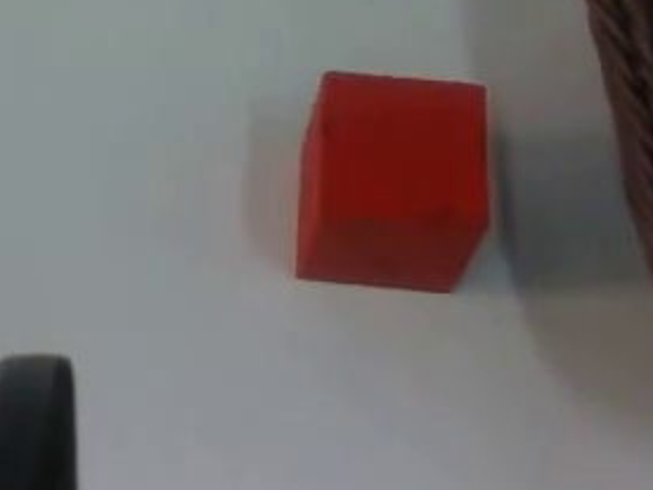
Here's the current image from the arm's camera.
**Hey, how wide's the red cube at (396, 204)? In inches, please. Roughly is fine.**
Something like 2 in.

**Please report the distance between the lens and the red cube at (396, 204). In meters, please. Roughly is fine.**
Roughly 0.41 m.

